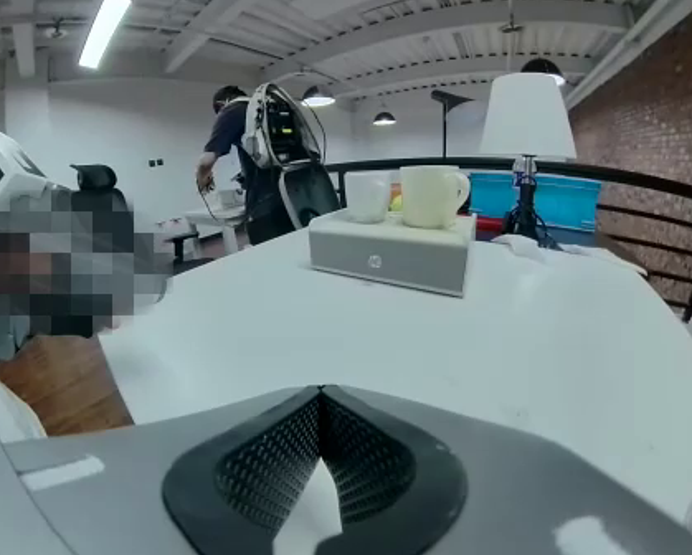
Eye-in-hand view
Which sits further from the lens, the box at pixel column 392, row 253 or the surface at column 134, row 202? Answer in JSON.

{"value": "surface at column 134, row 202"}

How far back from the lens is the surface at column 545, row 212 in cm? Answer in JSON.

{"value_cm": 64.0}

What distance separates the surface at column 309, row 174 from the camera in cm? Answer in JSON.

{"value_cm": 111.6}

Is the surface at column 238, row 354 more in the foreground than the surface at column 436, row 151? Answer in JSON.

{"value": true}

What's the straight distance from the surface at column 238, row 354 over to the box at pixel column 392, row 253 in cm? Answer in JSON.

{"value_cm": 22.8}

Looking at this photo, what's the depth of the surface at column 235, row 279 in cm? Answer in JSON.

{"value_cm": 39.6}

